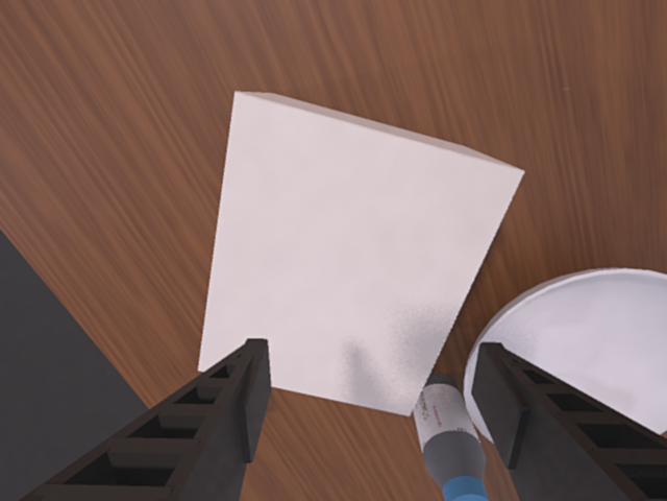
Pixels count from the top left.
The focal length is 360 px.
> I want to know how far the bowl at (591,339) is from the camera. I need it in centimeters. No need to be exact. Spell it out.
thirty-two centimetres
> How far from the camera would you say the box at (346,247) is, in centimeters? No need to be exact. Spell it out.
nineteen centimetres
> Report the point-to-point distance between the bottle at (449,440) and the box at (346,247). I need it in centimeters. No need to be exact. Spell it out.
nineteen centimetres
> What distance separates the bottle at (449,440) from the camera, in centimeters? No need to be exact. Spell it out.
twenty-seven centimetres
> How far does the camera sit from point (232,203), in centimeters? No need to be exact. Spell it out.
eighteen centimetres
